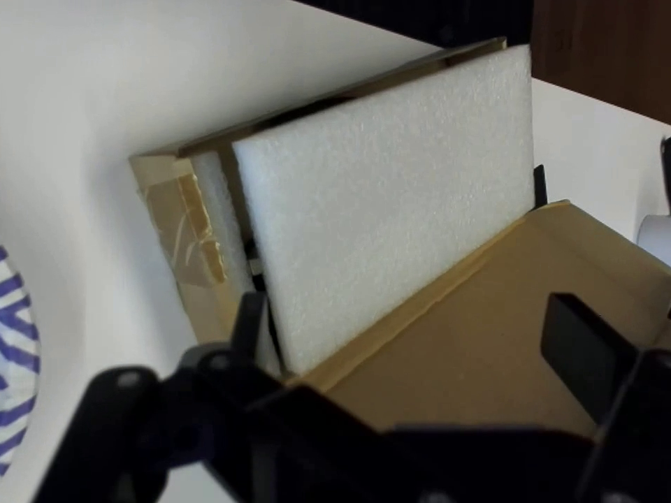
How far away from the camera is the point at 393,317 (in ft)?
0.943

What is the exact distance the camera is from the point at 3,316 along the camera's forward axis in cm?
16.5

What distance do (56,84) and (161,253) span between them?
86mm

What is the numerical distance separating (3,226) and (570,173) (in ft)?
1.691

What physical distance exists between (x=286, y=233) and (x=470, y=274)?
0.158m

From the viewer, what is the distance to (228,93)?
260 mm

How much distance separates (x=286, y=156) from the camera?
20.6cm

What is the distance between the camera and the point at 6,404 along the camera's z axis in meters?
0.169

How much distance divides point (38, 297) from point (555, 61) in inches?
78.68

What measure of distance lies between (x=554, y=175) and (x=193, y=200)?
0.421 m

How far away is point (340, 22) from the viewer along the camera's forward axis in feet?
1.006

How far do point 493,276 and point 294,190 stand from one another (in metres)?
0.173

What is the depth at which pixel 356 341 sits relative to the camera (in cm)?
26.9

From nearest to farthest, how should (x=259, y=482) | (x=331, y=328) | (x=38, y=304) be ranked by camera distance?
(x=259, y=482) → (x=38, y=304) → (x=331, y=328)

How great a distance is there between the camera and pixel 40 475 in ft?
0.710

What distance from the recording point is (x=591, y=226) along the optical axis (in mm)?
385

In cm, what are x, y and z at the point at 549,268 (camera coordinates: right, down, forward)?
(14.1, 1.1, 34.8)

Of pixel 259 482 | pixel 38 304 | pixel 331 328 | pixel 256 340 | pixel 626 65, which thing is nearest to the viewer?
pixel 259 482

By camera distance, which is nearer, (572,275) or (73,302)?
(73,302)

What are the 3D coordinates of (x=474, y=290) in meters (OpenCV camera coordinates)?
(0.086, 0.024, 0.324)

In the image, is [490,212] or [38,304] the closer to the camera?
[38,304]

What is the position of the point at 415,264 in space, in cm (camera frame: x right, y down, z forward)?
(4.4, 0.7, 28.8)

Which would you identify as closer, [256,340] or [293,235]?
[256,340]
